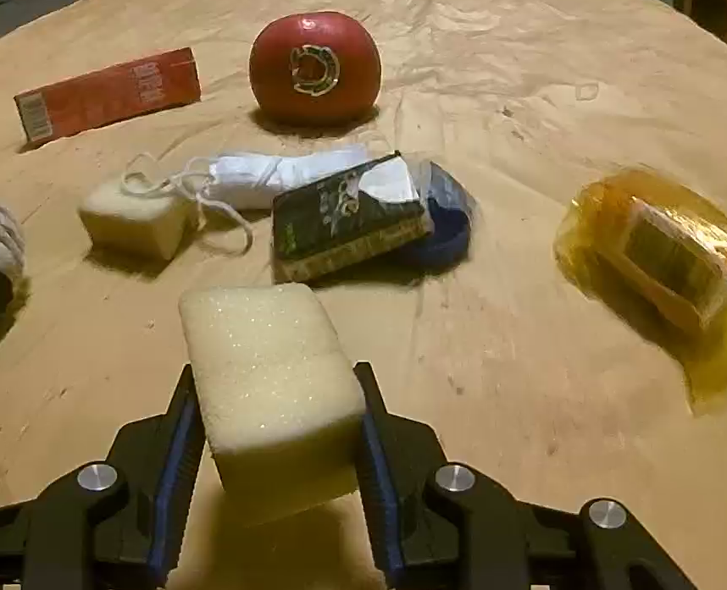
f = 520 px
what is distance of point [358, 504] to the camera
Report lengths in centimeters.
14.4
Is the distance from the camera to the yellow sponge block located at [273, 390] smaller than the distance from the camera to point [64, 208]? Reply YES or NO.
YES.
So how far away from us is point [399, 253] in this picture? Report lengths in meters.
0.209
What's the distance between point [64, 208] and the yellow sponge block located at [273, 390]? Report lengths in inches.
8.4
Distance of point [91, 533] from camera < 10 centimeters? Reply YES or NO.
YES.
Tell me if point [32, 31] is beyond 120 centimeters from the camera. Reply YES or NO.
NO.
